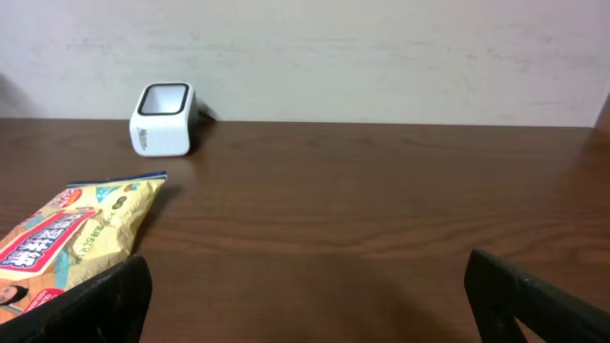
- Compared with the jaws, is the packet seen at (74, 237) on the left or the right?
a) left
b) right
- a
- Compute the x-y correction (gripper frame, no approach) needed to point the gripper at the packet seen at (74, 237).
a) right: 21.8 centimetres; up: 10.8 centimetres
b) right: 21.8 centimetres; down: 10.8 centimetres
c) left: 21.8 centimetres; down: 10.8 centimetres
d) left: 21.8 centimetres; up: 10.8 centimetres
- c
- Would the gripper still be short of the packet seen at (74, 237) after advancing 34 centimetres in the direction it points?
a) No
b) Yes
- a
